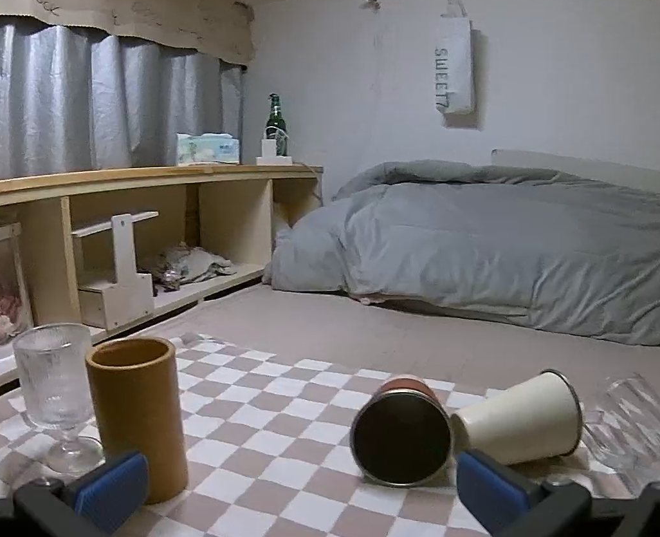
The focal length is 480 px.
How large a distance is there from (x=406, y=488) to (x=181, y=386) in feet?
1.002

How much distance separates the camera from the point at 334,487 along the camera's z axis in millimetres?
364

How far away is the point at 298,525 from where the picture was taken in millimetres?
316

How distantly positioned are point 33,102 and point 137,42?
403 millimetres

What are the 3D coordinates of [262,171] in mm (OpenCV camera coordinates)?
(-183, -271, 1306)

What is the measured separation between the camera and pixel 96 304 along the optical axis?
2.622 feet

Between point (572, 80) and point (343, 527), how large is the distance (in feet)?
4.795

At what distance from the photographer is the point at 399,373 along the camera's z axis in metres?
0.795

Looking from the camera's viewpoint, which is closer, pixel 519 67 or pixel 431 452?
pixel 431 452

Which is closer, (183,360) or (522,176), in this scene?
(183,360)

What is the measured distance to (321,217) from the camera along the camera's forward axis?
50.13 inches

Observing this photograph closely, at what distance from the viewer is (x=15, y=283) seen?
68.8 cm

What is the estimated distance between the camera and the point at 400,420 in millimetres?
366

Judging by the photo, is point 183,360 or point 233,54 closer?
point 183,360

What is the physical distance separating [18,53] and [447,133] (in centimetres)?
123.9

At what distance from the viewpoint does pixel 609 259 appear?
1.021 m

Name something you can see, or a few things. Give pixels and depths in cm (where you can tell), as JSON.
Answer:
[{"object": "tan cylinder cup", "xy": [139, 416], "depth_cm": 31.9}, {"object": "clear plastic cup", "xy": [644, 429]}, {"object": "cream cup", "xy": [522, 420], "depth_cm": 37.2}, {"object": "ribbed stemmed glass", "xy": [55, 387]}]

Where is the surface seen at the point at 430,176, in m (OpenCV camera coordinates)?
(0.301, -0.281, 1.403)
